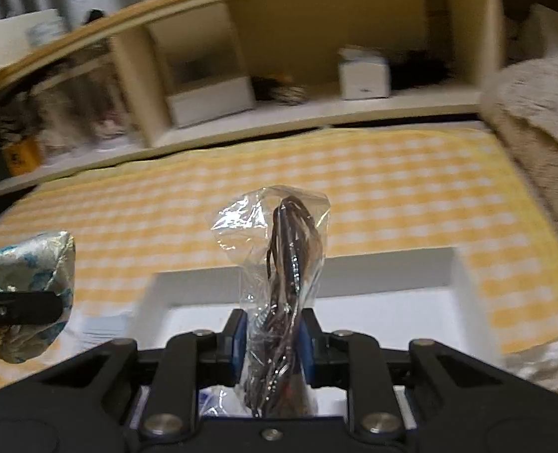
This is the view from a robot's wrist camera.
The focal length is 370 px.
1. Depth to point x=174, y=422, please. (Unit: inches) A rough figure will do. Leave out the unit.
2
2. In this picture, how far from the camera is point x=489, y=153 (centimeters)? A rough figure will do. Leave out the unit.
50
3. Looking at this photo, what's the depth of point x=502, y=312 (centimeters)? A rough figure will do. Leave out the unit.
31
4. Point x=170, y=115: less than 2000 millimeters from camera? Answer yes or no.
yes
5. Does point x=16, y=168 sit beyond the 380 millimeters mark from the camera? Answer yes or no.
yes
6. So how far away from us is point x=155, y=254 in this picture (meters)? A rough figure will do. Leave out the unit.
0.49
